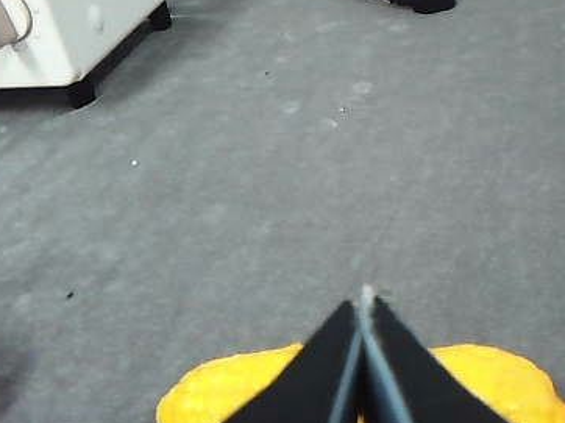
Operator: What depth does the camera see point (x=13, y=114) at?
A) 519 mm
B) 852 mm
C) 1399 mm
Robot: A
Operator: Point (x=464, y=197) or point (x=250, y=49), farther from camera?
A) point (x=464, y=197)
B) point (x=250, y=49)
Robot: B
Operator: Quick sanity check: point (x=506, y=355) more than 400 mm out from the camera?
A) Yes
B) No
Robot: B
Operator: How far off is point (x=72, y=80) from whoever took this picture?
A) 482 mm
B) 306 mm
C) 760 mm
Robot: A
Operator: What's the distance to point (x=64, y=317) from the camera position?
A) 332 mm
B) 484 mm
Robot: A
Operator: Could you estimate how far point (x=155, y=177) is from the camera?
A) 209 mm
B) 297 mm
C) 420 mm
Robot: C
